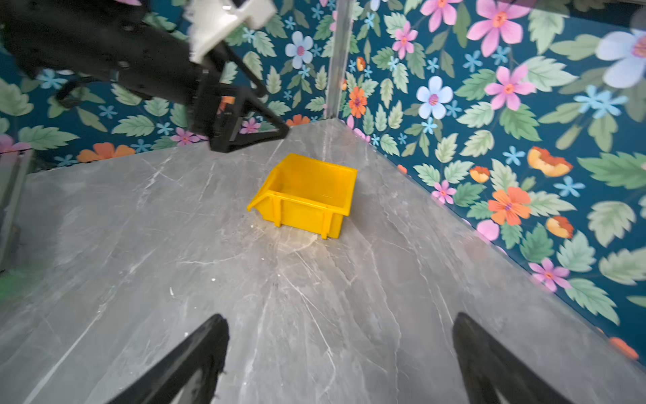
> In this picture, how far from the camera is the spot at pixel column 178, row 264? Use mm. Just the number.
345
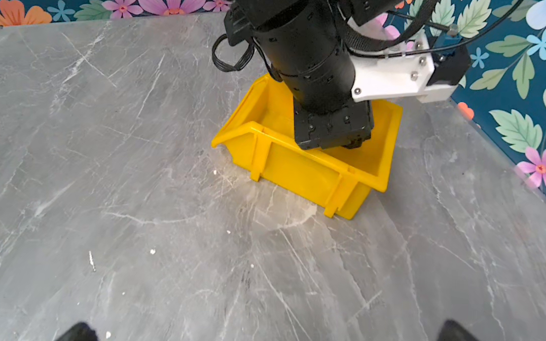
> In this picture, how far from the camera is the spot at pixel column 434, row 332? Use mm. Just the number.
333
